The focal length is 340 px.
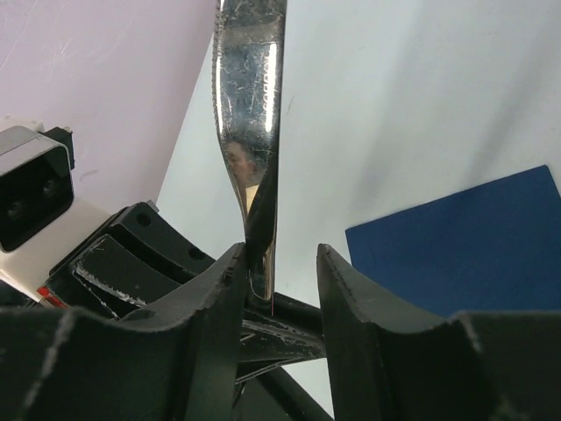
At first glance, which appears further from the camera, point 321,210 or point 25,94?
point 25,94

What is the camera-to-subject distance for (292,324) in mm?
167

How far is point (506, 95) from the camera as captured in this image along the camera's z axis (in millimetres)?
312

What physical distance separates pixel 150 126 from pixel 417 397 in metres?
0.673

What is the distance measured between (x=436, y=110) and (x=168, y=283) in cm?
31.4

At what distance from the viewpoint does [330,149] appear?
1.409 ft

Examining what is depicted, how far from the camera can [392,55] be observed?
39.0cm

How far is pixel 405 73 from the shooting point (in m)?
0.377

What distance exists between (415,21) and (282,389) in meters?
0.467

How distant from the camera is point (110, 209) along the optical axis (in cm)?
65.2

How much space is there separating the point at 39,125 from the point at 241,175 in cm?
11.7

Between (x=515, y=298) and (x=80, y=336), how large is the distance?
344 mm

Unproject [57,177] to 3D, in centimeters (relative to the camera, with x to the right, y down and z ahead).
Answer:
(-11.0, -1.7, 16.4)

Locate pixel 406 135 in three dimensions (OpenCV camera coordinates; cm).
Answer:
(13.2, -8.3, 36.9)

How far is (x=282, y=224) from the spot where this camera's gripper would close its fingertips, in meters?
0.317

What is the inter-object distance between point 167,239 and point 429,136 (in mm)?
287

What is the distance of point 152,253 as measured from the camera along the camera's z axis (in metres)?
0.177

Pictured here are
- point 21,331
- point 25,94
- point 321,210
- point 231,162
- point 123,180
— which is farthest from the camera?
point 123,180

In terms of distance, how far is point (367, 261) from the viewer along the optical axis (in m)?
0.381

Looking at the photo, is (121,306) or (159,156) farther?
(159,156)

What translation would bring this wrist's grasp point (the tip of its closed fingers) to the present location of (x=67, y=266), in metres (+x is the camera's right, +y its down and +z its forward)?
(-0.098, 0.008, 0.005)

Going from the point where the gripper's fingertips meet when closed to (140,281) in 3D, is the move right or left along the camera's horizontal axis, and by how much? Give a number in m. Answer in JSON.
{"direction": "left", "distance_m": 0.068}

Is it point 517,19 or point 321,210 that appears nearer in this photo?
point 517,19

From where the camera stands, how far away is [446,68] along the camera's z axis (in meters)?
0.349

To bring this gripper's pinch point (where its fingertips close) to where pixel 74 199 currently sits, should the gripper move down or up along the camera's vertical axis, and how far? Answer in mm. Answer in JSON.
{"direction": "up", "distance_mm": 24}

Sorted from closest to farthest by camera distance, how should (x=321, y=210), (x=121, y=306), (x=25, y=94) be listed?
(x=121, y=306), (x=321, y=210), (x=25, y=94)

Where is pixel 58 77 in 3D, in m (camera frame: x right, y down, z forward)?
(-0.342, -0.204, 0.512)
